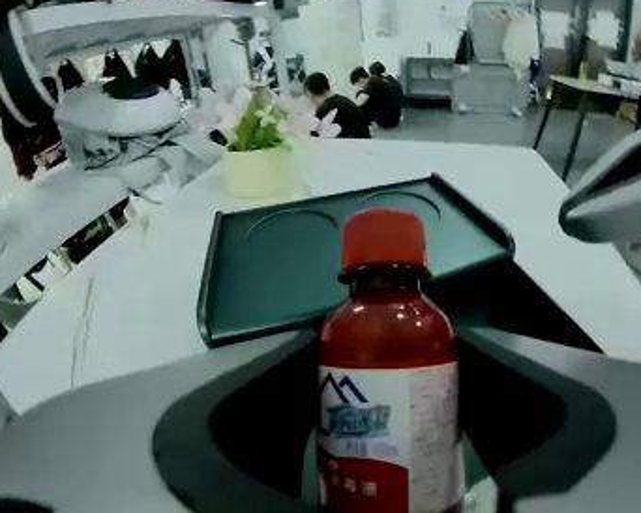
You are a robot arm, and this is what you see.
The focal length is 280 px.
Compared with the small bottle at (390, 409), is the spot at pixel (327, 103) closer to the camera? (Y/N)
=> N
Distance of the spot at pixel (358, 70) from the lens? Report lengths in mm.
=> The camera is 3072 mm from the spot at pixel (358, 70).
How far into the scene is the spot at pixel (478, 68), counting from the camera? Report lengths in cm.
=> The spot at pixel (478, 68) sits about 283.1 cm away.
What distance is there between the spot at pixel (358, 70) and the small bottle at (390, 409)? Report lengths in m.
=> 3.853 m or so.
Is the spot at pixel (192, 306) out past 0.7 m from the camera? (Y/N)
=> N
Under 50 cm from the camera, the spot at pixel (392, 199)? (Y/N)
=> Y
